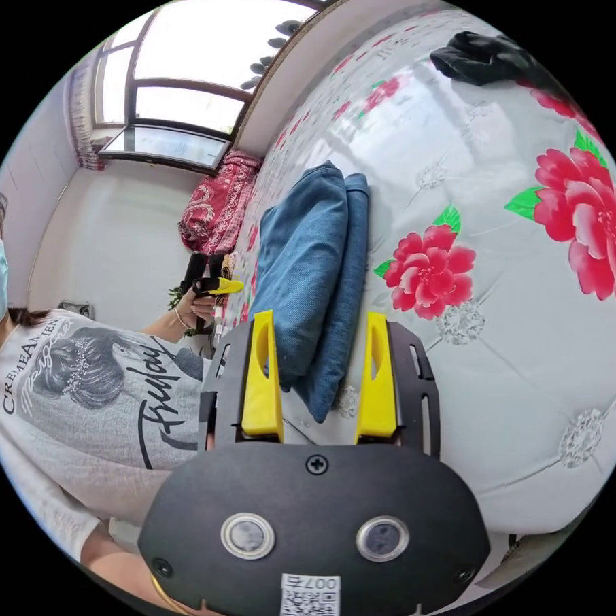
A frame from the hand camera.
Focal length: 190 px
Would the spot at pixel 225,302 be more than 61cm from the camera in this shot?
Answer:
yes
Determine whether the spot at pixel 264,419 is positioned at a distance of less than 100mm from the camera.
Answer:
yes
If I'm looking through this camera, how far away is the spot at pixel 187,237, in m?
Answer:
1.663
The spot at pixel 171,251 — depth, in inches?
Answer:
65.8
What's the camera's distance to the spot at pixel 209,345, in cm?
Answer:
167.6
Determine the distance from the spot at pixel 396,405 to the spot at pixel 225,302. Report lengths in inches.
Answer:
49.0
